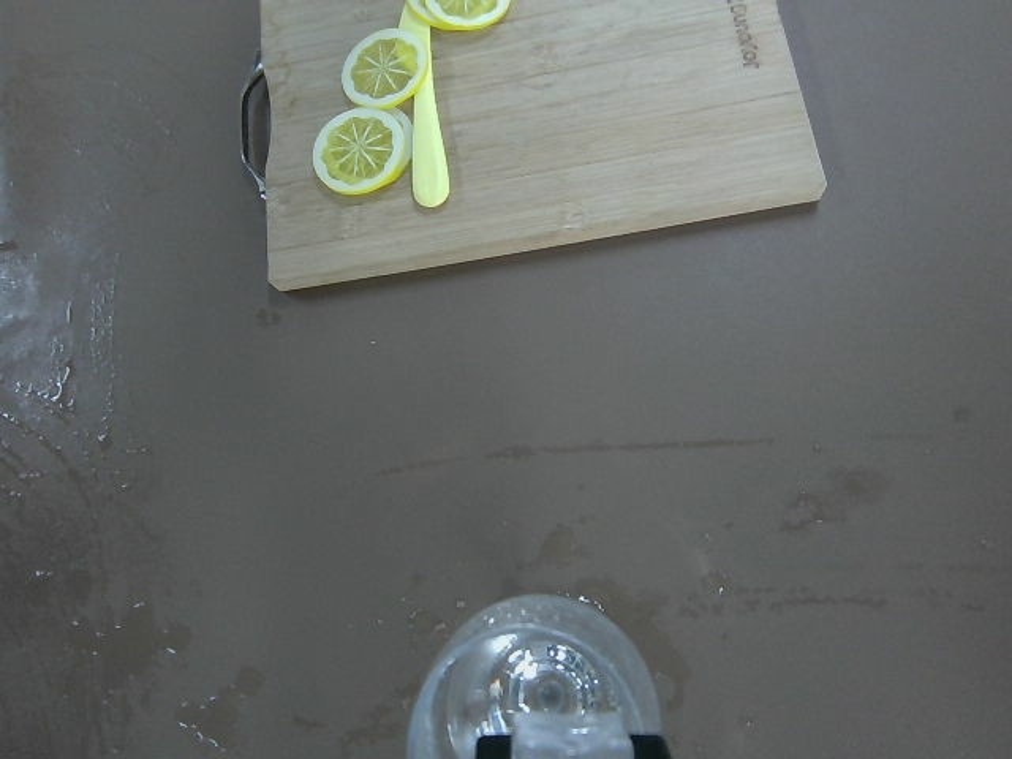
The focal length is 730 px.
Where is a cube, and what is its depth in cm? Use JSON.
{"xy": [566, 737], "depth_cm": 14.8}
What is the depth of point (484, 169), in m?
0.439
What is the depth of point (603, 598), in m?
0.379
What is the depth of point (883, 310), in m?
0.402
